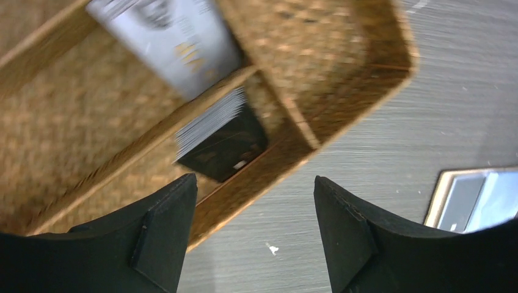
Q: Would it be wrong to say the gripper is to the left of the grey-silver card seen at (173, 32) in the wrist camera image?
A: Yes
Q: If the grey-silver card seen at (173, 32) slid straight away from the gripper, which way would it move across this image, right or left?
A: Left
Q: Does the right side of the frame lie nearer to the wicker tray seen at (94, 115) than the left side does?
A: No
Q: Starting at the middle of the photo, does the path to the wicker tray seen at (94, 115) head away from or towards the right border?
A: Away from
